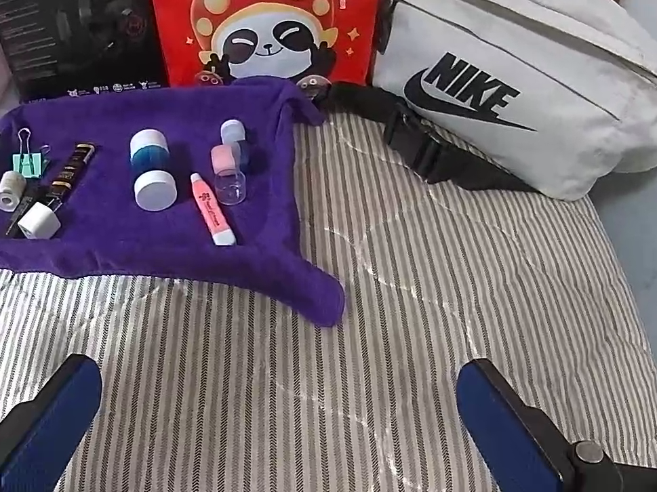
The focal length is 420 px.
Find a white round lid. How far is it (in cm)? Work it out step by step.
Position in the image: (156, 187)
Edge pixels: (133, 190), (176, 190)
Apparent size = 176 - 133 = 43 px
Real size ≈ 3.6 cm
Depth = focal length * real size / apparent size = 420 * 3.6 / 43 = 35.2 cm
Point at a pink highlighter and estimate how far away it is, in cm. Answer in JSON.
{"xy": [220, 230], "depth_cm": 32.7}
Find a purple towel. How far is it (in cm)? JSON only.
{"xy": [114, 248], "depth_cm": 29.3}
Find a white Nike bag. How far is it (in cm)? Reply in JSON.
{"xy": [510, 55], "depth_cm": 30.8}
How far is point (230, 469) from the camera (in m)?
0.232
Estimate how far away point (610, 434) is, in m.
0.221
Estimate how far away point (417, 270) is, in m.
0.320
